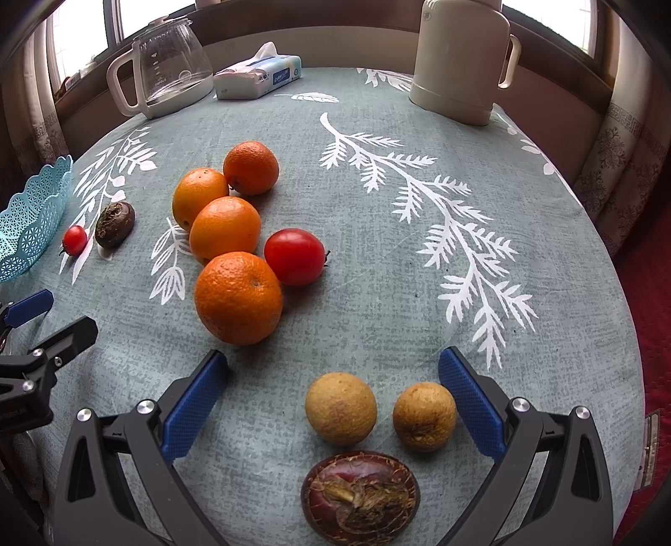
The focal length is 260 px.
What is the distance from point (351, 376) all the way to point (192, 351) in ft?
0.254

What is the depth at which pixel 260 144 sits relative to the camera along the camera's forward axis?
0.500ft

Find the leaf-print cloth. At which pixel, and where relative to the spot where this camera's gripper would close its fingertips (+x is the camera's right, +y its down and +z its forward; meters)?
(419,209), offset (0.056, -0.081, 0.030)

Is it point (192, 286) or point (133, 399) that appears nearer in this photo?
point (133, 399)

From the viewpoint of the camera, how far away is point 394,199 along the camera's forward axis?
0.535ft

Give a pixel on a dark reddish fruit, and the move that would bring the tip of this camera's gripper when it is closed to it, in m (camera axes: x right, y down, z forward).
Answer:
(360, 497), offset (0.007, 0.031, -0.072)

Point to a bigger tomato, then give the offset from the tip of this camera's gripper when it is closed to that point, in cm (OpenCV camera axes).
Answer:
[294,257], offset (-1.8, -4.5, -1.5)

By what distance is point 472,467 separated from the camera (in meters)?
0.076

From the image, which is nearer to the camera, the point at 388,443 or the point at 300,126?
the point at 388,443

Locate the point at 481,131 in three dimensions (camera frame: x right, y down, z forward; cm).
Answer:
(18.4, -18.1, 24.3)

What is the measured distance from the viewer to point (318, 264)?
0.121 m

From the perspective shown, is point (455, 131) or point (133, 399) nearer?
point (133, 399)

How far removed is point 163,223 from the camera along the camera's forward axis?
159 millimetres

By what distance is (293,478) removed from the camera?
78 mm

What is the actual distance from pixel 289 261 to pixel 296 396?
0.194 feet

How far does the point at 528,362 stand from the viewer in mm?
100

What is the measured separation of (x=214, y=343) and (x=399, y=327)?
3.47 inches

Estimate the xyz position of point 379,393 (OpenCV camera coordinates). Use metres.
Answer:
(0.020, 0.049, 0.101)

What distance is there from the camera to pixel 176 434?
6.0cm
